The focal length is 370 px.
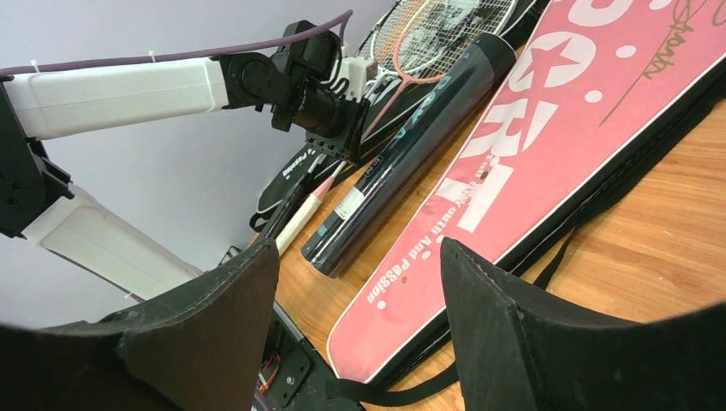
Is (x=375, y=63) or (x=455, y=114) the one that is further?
(x=375, y=63)

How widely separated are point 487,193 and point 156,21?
607 mm

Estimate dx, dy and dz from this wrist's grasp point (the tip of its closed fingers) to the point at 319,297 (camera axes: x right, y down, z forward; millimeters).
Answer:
(-52, 121, 393)

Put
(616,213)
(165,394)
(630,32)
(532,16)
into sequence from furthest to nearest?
1. (532,16)
2. (630,32)
3. (616,213)
4. (165,394)

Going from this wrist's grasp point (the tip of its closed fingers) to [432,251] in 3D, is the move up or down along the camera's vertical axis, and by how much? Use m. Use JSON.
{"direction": "down", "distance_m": 0.036}

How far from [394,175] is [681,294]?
0.313 meters

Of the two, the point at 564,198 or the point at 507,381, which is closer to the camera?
the point at 507,381

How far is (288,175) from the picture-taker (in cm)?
75.6

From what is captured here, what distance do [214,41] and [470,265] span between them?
2.337ft

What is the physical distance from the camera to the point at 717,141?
31.4 centimetres

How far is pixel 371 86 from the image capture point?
717 mm

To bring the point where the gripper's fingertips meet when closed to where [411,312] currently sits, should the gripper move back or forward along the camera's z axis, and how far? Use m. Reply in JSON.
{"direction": "forward", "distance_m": 0.243}

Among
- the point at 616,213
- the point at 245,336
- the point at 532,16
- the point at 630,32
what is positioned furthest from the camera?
the point at 532,16

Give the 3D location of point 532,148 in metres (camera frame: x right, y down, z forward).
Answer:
(0.185, -0.059, 0.390)

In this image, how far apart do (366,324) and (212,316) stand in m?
0.361

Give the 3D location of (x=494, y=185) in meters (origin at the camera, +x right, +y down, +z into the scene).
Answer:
(0.145, -0.019, 0.394)

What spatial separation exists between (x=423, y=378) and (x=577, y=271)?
0.185 m

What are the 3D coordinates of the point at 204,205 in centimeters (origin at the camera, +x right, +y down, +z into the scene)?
(-31.6, 0.5, 74.6)

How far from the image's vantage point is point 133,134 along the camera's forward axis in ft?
2.108

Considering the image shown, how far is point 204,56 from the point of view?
378 millimetres

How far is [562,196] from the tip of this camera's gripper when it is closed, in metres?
0.287

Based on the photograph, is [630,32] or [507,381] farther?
[630,32]

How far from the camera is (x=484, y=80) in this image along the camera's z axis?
1.595 ft

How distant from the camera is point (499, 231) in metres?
0.370

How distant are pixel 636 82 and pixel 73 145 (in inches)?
31.02

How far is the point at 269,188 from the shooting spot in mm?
790

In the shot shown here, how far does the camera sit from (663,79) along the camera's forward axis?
0.351 m
